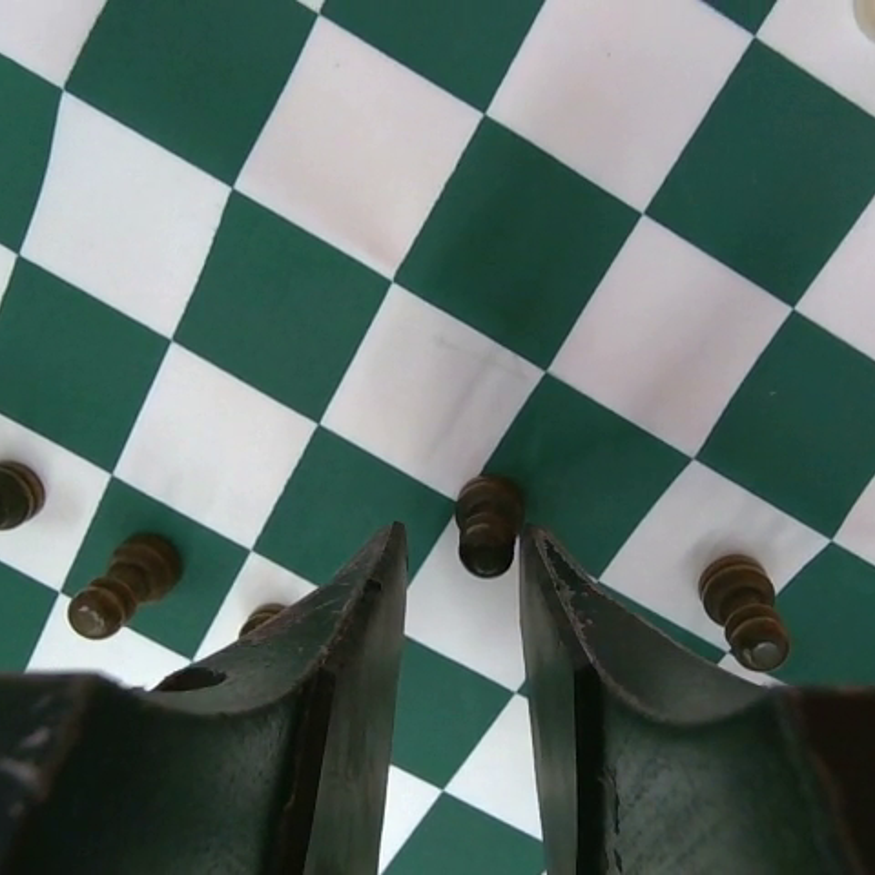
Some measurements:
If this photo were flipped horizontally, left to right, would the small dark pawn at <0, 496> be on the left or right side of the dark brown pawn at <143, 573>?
right
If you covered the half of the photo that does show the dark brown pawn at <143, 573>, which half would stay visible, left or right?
right
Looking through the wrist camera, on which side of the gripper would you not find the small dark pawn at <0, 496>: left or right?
right
